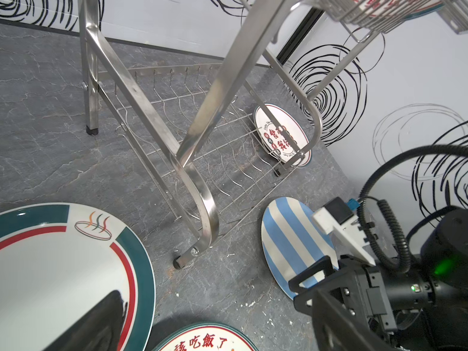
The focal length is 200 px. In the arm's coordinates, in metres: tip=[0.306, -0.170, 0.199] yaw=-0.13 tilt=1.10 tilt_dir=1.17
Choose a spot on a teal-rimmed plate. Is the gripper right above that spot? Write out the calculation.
Teal-rimmed plate: pixel (25, 266)
Going straight down, the gripper lands at: (144, 313)
Error right in the image ≈ -0.123 m
Error up in the image ≈ 0.038 m
Image right, in the arm's axes = (cos(yaw), sin(yaw)) = (cos(-0.13), sin(-0.13)) = (0.992, -0.130)
Image up, in the arm's axes = (-sin(yaw), cos(yaw)) = (0.130, 0.992)
Move = error right × image right + error up × image up = -0.123 × (0.992, -0.130) + 0.038 × (0.130, 0.992) = (-0.117, 0.054) m
New position = tip + move = (0.306, -0.170) + (-0.117, 0.054) = (0.189, -0.116) m
Length of the move = √((-0.117)² + 0.054²) = 0.129 m
Lined up (within 0.02 m)? 0.129 ≥ 0.02, so no
